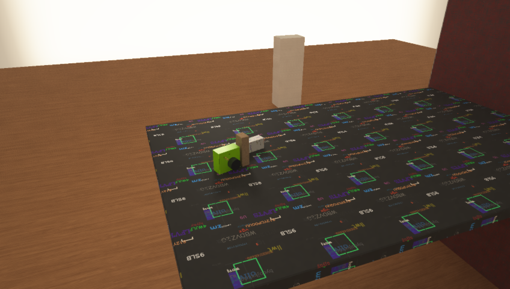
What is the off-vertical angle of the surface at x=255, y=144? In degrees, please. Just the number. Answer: 1
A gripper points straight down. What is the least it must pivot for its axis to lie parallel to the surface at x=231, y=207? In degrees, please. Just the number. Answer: 90
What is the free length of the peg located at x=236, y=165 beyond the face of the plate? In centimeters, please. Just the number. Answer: 1.6
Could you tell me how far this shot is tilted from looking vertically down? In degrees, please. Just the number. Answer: 63
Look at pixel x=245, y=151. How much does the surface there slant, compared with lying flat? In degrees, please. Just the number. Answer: 90
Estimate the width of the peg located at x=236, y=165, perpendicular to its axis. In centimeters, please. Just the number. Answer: 2.8
